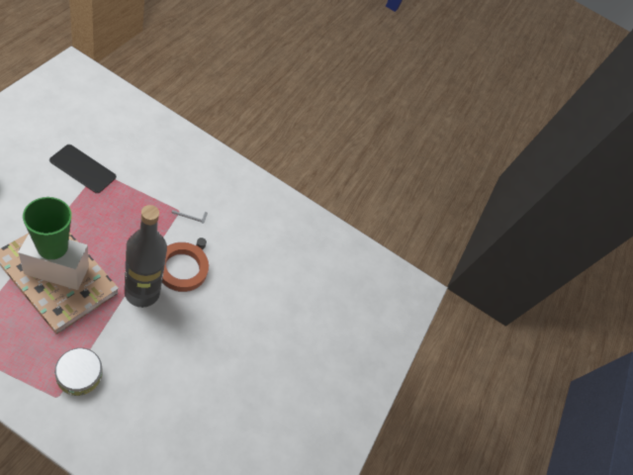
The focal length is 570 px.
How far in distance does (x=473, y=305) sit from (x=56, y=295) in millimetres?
1987

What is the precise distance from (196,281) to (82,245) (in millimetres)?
252

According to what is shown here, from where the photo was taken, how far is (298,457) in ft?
3.657

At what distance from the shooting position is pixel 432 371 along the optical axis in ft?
7.917

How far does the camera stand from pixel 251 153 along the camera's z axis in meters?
2.759

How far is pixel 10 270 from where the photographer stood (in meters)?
1.110

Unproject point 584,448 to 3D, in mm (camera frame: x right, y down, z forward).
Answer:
(993, 786, 2194)

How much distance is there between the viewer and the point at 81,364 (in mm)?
1046

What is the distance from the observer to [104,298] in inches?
45.22

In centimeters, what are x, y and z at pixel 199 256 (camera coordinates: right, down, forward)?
(-26.2, 4.3, 125.8)

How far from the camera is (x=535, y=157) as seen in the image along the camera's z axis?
2.617 metres

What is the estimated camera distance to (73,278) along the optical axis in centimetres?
109.2

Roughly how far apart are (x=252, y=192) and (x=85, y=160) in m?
0.409
